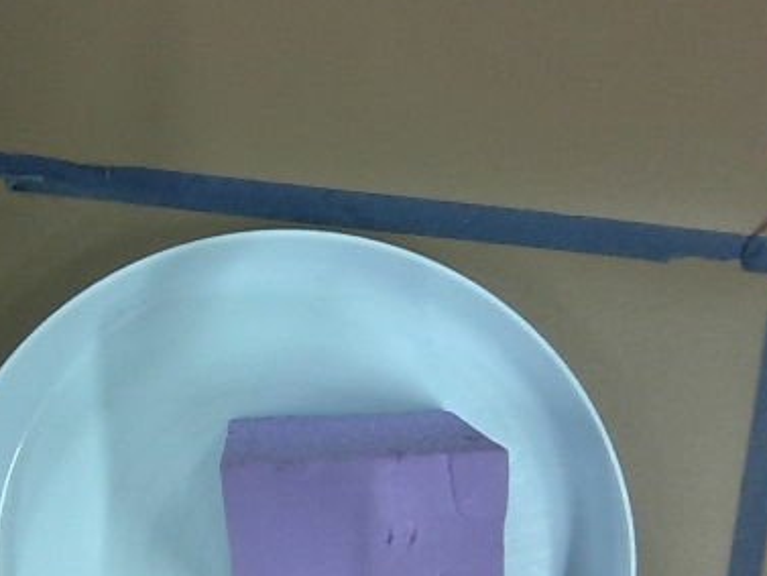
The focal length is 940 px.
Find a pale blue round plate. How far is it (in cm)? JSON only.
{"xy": [94, 511], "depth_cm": 26.5}
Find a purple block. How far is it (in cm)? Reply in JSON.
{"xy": [369, 570], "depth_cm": 20.9}
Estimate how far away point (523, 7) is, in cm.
25.6
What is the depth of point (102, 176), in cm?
25.8
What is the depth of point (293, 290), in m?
0.258
